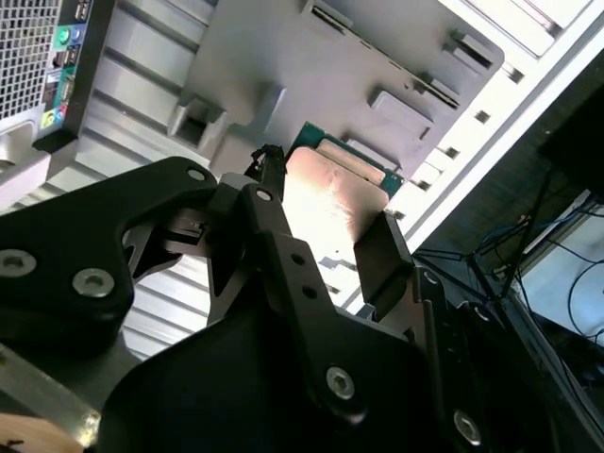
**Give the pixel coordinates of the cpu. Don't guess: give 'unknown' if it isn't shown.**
(330, 212)

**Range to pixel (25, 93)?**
Somewhere near 256 millimeters.

